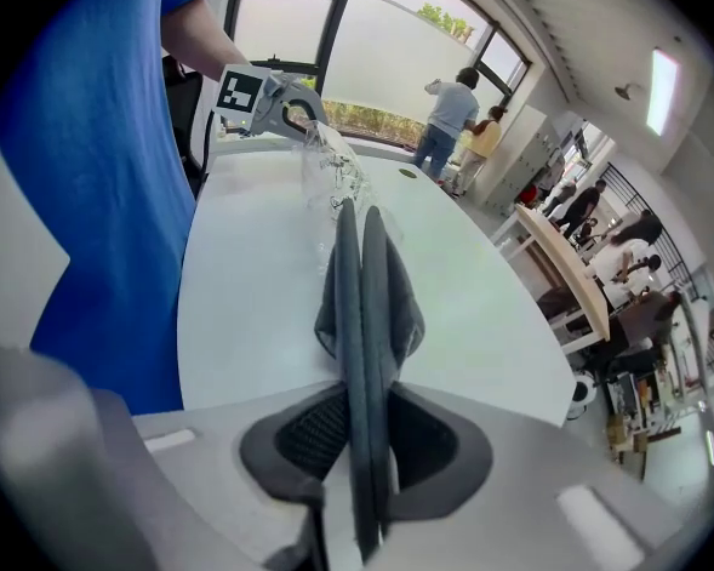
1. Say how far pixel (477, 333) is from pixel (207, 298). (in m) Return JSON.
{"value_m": 0.360}
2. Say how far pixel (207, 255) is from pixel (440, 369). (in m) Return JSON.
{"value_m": 0.333}
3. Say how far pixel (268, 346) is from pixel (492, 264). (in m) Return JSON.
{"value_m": 0.445}
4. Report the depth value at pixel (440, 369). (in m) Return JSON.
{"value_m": 0.195}
